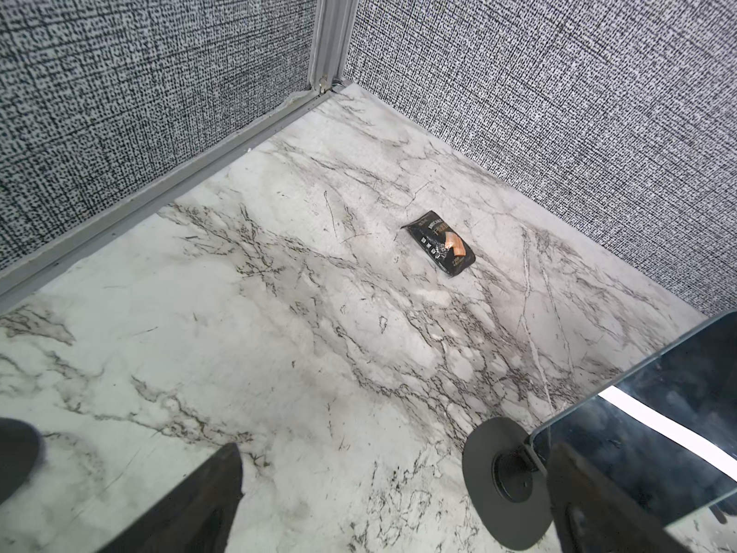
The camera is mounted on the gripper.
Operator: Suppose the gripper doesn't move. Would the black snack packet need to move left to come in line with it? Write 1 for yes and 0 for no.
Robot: 1
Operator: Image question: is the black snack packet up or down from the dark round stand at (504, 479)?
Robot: up
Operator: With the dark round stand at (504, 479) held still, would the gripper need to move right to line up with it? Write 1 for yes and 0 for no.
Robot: 1
